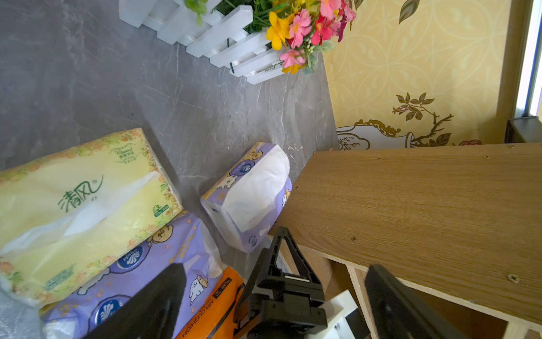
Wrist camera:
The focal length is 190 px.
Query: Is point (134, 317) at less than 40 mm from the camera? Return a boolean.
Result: False
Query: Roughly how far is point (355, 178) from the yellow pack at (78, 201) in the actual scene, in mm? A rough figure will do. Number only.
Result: 392
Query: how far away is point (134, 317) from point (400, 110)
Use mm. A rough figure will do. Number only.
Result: 655
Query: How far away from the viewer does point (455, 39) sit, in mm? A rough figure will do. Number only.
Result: 414
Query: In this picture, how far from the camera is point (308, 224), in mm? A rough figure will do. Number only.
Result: 348
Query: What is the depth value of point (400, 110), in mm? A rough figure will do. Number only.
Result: 536
